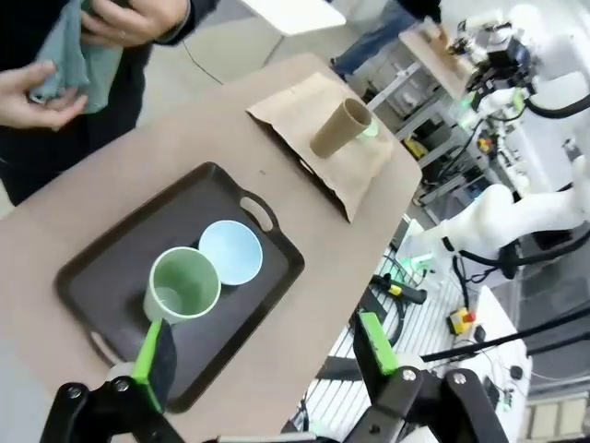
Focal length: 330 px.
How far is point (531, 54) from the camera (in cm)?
45.3
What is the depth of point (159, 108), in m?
1.787
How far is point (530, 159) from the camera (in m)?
2.027
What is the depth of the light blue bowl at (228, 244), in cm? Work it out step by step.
Actual size ≈ 11.2 cm
Edges: (214, 223), (251, 278)
Apparent size = √((251 - 214)² + (278 - 223)²) = 66 px
Distance = focal length × actual size / apparent size = 330 × 11.2 / 66 = 56.0 cm
